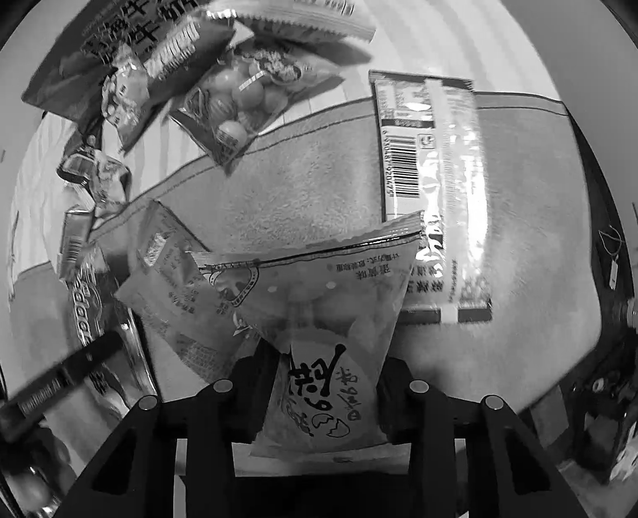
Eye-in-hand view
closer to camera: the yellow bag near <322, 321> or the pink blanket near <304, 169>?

the yellow bag

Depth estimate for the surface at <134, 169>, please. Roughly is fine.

18 cm

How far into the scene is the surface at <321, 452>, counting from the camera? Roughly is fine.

8 cm

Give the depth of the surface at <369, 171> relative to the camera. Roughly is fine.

14 cm

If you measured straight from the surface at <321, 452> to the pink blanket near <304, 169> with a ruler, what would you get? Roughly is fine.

15 cm

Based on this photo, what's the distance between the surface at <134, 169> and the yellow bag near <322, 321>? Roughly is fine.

22 cm

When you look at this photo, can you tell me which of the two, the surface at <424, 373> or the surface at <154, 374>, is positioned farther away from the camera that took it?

the surface at <154, 374>

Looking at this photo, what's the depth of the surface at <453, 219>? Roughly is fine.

13 cm

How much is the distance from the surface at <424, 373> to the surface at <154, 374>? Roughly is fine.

21 cm

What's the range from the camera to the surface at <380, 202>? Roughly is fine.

14 cm

